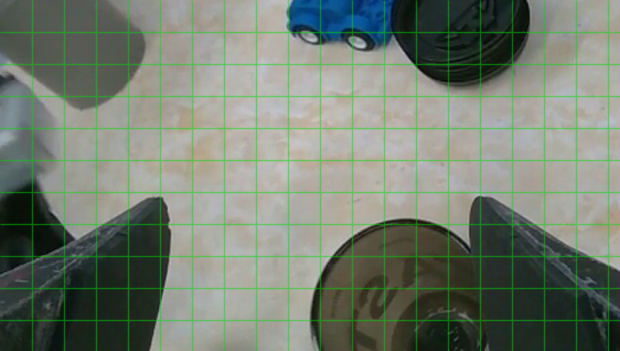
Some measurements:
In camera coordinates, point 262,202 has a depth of 0.470 m.
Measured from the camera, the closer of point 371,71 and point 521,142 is point 521,142.
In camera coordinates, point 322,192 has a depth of 0.450 m.
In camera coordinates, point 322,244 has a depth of 0.431 m.
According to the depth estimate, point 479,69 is 0.405 m from the camera.
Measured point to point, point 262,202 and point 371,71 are 0.134 m apart.
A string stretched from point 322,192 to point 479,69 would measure 0.142 m.
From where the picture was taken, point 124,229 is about 0.119 m away.
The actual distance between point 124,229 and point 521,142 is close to 0.332 m.
